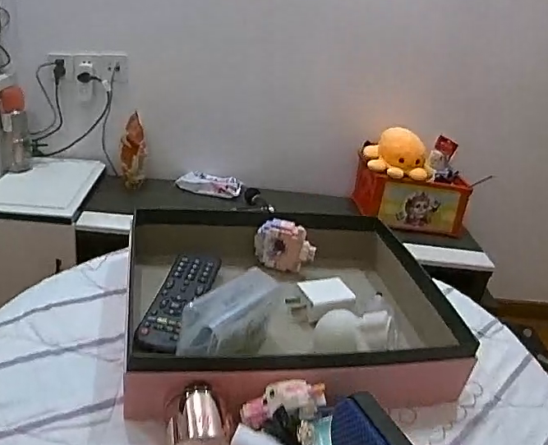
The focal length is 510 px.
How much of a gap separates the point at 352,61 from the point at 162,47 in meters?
0.57

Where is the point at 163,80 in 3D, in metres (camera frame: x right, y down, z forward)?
(-0.315, -0.429, 1.462)

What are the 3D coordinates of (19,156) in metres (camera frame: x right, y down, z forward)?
(-0.758, -0.211, 1.384)

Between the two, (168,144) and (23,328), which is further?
(168,144)

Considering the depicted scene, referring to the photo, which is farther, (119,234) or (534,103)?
(534,103)

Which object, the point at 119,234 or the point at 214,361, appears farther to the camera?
the point at 119,234

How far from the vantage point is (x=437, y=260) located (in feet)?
4.45

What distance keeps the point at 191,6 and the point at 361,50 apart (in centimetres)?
52.1

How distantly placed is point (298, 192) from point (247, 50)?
0.48m

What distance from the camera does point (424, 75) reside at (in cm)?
153.0

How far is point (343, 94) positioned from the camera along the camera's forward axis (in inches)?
60.43

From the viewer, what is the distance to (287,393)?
0.31 metres

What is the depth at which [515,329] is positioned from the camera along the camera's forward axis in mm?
1800

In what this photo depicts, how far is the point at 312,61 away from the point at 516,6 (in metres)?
0.76

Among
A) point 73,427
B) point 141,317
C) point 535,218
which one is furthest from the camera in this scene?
point 535,218

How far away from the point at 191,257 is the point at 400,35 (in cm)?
124.3

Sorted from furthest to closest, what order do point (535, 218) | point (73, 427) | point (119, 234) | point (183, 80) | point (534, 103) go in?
1. point (535, 218)
2. point (534, 103)
3. point (183, 80)
4. point (119, 234)
5. point (73, 427)

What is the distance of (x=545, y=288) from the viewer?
6.243 ft

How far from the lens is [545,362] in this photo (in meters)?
1.64

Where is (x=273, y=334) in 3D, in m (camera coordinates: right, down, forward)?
(0.001, 0.099, 0.447)

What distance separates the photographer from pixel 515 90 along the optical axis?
5.142 feet

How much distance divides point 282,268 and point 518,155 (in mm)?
1457

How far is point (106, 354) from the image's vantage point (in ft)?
1.28
